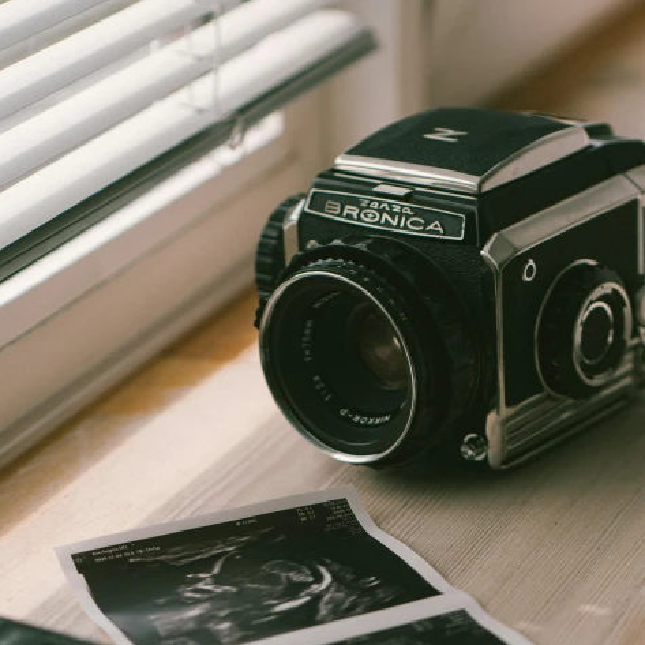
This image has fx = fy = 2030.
For my lab report, what is the width of the camera lens at pixel column 362, row 360?
Answer: Just about 6.5 cm.
I want to know how far the camera lens at pixel column 362, row 360 is from the camera.
Answer: Depth: 62.2 cm.
